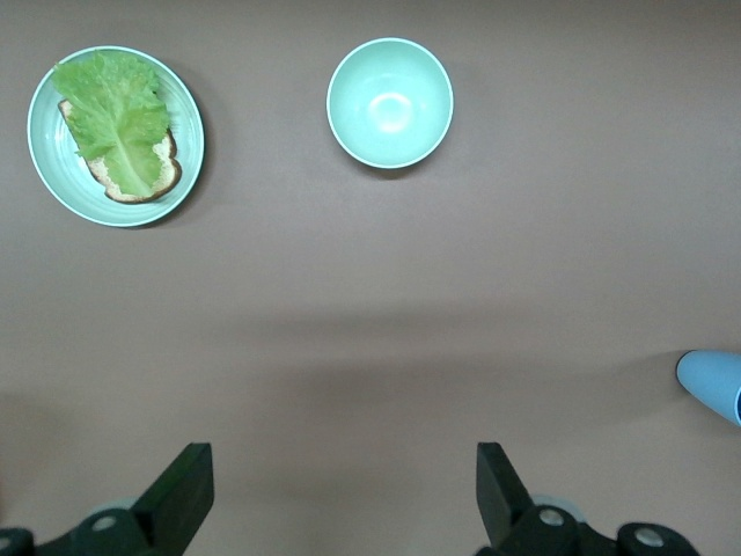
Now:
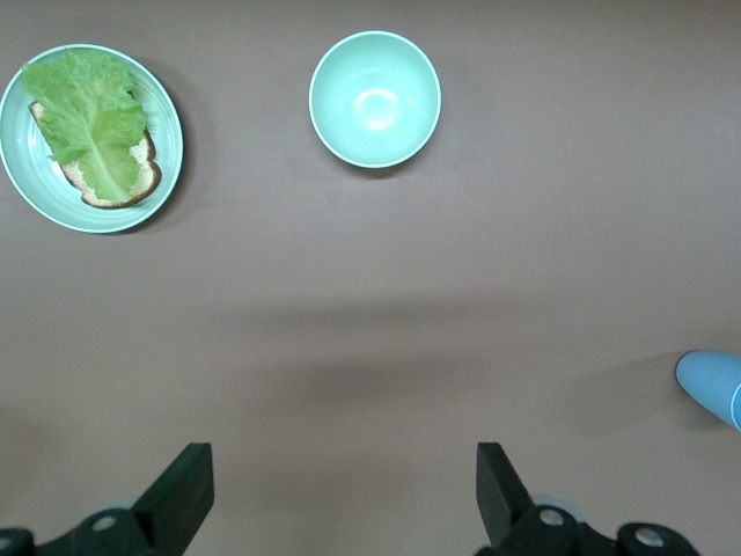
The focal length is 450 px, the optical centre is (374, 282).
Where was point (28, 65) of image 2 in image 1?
[59, 65]
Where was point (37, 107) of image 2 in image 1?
[66, 105]
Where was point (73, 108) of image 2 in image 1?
[100, 106]
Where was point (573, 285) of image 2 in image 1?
[577, 285]
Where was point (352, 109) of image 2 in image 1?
[367, 112]
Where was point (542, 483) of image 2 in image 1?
[542, 483]
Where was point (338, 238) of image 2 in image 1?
[351, 235]
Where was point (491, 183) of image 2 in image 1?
[499, 185]
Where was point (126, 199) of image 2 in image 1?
[149, 195]
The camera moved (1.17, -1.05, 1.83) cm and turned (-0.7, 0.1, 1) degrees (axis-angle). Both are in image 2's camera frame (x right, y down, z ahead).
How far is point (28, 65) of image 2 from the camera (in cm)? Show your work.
In image 1: (59, 65)
Lens distortion: small
With the camera's turn undone = (59, 65) rotated by (0.7, -0.1, -1) degrees = (52, 64)
Parallax in x = 52 - 28 = 24 px
Pixels from centre = 52 - 374 = -322 px
Depth = (focal length * move right - pixels from centre * move ahead) / parallax = (450 * 1.17 - (-322) * 1.83) / 24 = (526.5 - (-589.26)) / 24 = 1115.76 / 24 = 46.5 cm
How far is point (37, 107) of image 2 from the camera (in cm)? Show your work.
In image 1: (66, 105)
Lens distortion: small
With the camera's turn undone = (66, 105) rotated by (0.7, -0.1, -1) degrees = (60, 104)
Parallax in x = 60 - 37 = 23 px
Pixels from centre = 60 - 374 = -314 px
Depth = (focal length * move right - pixels from centre * move ahead) / parallax = (450 * 1.17 - (-314) * 1.83) / 23 = (526.5 - (-574.62)) / 23 = 1101.12 / 23 = 47.9 cm
